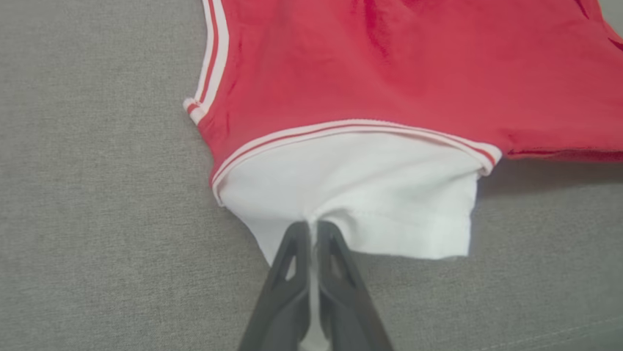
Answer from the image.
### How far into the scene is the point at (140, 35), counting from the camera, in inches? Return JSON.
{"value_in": 10.8}

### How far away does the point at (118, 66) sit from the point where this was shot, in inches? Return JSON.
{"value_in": 10.2}

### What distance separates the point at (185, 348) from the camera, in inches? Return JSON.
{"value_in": 7.1}

